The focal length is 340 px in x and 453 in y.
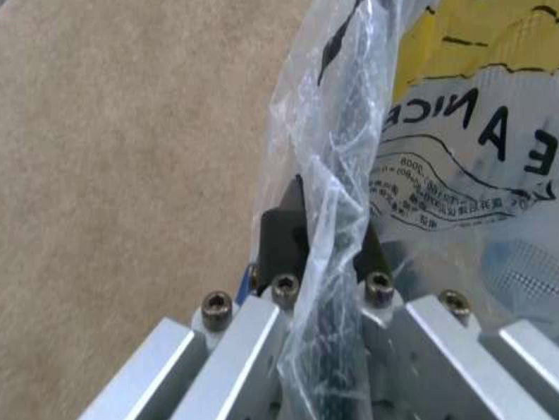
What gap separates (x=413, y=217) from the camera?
269 millimetres

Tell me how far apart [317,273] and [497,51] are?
0.488 ft

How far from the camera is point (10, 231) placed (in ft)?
1.39

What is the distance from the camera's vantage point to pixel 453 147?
0.22 metres

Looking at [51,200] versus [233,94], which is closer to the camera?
[51,200]

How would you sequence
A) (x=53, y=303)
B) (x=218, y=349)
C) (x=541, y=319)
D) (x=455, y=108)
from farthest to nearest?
(x=53, y=303) > (x=541, y=319) > (x=455, y=108) > (x=218, y=349)

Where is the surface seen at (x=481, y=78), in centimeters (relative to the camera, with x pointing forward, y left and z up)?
(18.7, -11.0, 5.4)

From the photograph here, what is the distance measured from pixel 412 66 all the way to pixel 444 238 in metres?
0.12

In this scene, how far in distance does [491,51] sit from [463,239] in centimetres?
11.4

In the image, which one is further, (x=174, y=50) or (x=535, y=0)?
(x=174, y=50)

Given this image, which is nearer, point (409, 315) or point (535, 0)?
point (409, 315)

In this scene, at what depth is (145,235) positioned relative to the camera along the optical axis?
1.487 ft

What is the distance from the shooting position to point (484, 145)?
206 mm

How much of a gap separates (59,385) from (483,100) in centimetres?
45.2

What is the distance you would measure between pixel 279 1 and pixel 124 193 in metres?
0.38

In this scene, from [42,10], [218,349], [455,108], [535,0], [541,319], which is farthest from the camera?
[42,10]

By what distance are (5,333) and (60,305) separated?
0.06m

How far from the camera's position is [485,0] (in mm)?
161

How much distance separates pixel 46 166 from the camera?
456 millimetres

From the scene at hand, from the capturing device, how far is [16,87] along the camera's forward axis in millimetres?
481

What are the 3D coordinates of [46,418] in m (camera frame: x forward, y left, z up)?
(0.372, 0.254, -0.170)

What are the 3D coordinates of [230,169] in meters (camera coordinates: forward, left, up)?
(0.506, 0.070, 0.045)

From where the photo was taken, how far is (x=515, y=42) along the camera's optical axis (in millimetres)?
170
